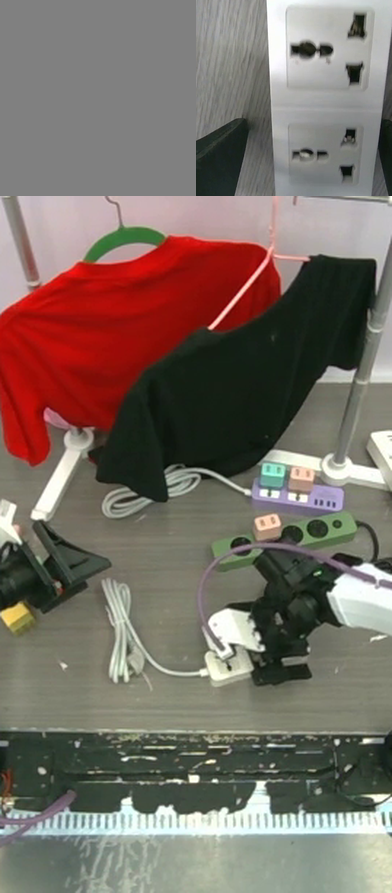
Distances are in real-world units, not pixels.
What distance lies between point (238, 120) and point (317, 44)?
0.07 metres

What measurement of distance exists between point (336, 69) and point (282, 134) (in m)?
0.04

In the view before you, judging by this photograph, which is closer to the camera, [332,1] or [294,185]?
[332,1]

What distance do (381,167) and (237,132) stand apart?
3.48 inches

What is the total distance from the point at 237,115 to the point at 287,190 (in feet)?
0.17

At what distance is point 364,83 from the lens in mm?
107

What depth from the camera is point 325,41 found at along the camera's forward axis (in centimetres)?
10.2

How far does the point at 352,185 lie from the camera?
0.416 ft

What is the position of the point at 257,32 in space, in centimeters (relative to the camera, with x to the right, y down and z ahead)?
(-1.8, -3.3, 13.4)

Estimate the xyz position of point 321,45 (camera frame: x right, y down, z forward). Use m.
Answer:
(0.011, -0.021, 0.103)

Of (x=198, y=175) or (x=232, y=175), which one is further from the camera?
(x=232, y=175)

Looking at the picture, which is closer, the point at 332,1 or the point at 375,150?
the point at 332,1

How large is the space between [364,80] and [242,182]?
107mm

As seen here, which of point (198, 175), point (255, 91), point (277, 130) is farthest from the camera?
point (255, 91)

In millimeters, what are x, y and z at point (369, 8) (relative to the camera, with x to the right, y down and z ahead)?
(28, -34, 96)

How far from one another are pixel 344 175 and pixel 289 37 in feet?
0.23

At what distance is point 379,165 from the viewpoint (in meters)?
0.16

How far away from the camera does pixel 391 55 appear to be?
0.432ft

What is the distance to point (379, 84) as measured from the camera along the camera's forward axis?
107 mm

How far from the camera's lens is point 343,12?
0.10 meters

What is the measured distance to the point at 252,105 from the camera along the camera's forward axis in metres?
0.15

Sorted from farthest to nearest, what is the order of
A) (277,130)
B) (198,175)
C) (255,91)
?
(255,91) → (277,130) → (198,175)

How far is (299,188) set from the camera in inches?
5.12
